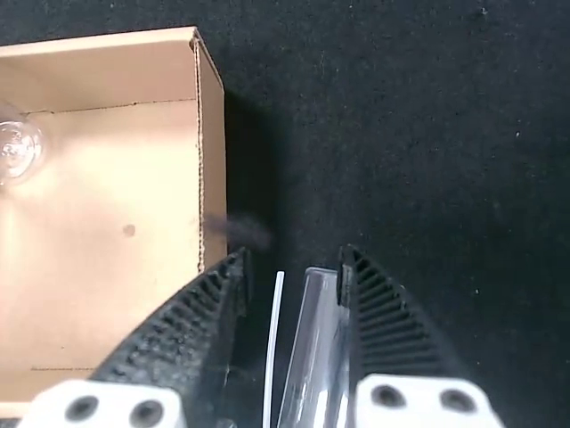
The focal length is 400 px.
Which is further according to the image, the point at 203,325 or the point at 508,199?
the point at 508,199

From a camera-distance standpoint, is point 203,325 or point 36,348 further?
point 36,348

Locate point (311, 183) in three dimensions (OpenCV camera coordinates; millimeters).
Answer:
(16, -13, 200)

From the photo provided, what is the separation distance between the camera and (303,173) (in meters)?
0.201

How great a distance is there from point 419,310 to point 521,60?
156 mm

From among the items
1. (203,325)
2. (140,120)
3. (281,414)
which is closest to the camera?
(203,325)

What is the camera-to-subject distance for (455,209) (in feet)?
0.618

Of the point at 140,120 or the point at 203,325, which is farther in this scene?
the point at 140,120

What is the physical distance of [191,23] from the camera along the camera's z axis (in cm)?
22.3

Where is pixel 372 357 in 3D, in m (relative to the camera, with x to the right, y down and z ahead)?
(0.020, 0.032, 0.089)

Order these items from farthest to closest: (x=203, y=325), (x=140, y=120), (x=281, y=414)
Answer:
(x=140, y=120) → (x=281, y=414) → (x=203, y=325)

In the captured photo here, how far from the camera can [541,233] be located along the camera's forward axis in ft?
0.597

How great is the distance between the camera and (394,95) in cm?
20.1

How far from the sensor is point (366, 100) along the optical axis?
20.2cm

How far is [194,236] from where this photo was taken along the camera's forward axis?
0.665ft

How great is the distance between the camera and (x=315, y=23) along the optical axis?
0.698ft

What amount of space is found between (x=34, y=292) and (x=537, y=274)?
24.3 centimetres

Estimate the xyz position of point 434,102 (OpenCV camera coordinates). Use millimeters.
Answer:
(75, -52, 197)

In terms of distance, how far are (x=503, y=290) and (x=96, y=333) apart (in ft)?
0.634

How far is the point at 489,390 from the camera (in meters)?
0.176

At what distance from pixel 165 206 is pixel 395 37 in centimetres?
14.5

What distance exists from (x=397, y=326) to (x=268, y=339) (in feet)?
0.341

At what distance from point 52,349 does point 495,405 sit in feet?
0.689
